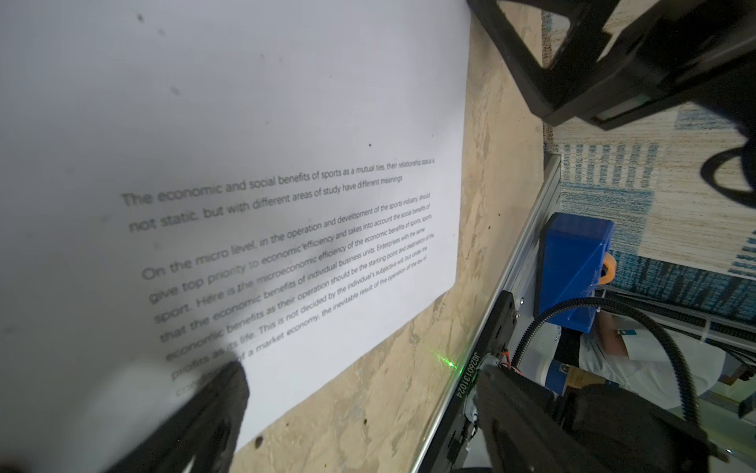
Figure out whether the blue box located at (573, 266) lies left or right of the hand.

Right for the blue box located at (573, 266).

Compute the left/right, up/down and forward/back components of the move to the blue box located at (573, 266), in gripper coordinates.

Move the gripper 27.5 centimeters to the right, 10.6 centimeters down and 22.1 centimeters forward.

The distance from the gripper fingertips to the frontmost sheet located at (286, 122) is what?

It measures 8.9 centimeters.

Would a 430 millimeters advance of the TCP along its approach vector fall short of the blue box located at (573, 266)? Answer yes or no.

No.

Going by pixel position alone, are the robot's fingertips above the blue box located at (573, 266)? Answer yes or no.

No.

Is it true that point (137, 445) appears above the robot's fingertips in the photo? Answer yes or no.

No.

